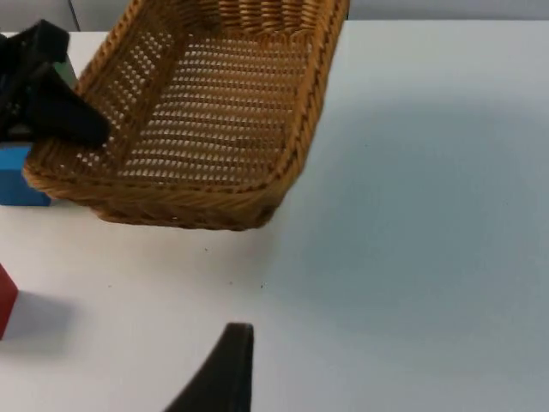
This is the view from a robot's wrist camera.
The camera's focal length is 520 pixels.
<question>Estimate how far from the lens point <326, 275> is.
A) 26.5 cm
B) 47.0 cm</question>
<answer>B)</answer>
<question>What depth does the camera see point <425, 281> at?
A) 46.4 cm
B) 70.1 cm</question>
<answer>A)</answer>
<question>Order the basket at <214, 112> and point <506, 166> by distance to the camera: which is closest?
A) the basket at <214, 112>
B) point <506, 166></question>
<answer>A)</answer>
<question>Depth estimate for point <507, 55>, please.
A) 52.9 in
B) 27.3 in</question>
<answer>B)</answer>
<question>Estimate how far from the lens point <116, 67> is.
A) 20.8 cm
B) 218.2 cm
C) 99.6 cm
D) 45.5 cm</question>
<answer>D)</answer>
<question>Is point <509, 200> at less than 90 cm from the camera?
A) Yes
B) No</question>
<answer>A)</answer>
